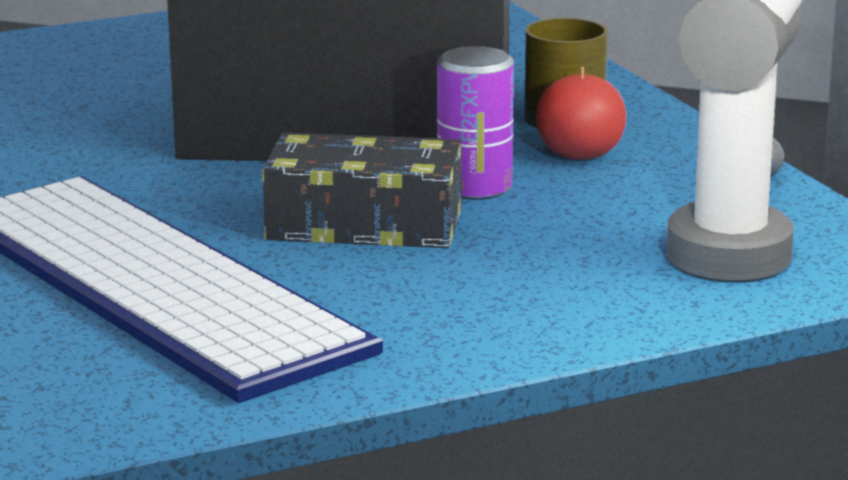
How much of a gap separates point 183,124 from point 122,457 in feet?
1.88

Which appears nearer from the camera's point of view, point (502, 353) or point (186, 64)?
point (502, 353)

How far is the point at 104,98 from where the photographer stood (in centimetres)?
217.4

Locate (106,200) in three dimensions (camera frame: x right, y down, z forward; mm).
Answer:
(-271, -34, 1877)

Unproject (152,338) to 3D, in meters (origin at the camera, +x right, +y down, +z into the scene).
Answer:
(-0.202, 0.073, 1.636)

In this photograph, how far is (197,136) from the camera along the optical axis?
78.95 inches

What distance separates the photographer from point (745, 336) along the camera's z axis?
166.2 centimetres

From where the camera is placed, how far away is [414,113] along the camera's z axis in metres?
1.98

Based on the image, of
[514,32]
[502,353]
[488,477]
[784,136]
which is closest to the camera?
[502,353]

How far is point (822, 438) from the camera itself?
3.49m

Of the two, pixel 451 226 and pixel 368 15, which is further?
pixel 368 15

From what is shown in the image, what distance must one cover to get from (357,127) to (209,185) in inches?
5.74

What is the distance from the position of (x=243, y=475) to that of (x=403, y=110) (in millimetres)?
552

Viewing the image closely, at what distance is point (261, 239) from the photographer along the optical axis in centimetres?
184.0

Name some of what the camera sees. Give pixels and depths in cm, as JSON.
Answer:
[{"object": "can", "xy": [478, 116], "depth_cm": 188.6}, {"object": "box", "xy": [363, 190], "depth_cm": 180.9}]

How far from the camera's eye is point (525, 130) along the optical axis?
2.08 meters

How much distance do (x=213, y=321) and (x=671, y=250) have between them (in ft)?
1.25

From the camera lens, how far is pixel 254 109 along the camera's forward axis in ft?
6.53
